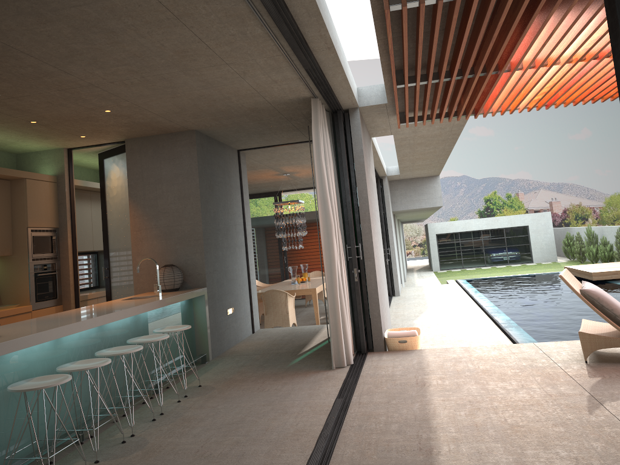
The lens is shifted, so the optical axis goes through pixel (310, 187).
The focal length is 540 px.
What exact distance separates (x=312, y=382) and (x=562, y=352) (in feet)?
8.51

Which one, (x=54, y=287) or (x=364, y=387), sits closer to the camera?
(x=364, y=387)

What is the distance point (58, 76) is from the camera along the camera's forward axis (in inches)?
180

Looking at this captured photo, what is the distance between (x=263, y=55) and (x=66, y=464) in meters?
3.38

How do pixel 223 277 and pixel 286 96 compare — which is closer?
pixel 286 96

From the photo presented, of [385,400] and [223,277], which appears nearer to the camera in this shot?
[385,400]

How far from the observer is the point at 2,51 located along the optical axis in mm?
3934

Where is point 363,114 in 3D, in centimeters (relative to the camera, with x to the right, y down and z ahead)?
(71, -96, 708)

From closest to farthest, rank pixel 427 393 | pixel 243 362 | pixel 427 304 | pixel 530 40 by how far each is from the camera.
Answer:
pixel 530 40
pixel 427 393
pixel 243 362
pixel 427 304

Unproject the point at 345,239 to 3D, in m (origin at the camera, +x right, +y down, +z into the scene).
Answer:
(0.44, 0.65, 6.70)

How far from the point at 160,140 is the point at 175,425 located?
3.91 metres

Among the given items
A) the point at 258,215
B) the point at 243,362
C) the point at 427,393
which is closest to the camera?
the point at 427,393

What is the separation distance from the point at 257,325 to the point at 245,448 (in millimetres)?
5143

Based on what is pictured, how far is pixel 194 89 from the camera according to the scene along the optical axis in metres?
5.29

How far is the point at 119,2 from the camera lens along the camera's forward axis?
335 cm

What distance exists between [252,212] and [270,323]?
22.4 ft

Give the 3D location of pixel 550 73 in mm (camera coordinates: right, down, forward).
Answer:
(2420, -1150, 5394)

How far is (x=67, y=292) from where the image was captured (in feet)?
23.5

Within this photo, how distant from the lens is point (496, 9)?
12.5 feet

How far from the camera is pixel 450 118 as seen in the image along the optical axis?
6.90 metres

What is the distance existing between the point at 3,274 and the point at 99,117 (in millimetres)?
2475

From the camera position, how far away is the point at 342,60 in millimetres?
5068

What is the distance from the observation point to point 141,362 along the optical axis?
17.6 feet
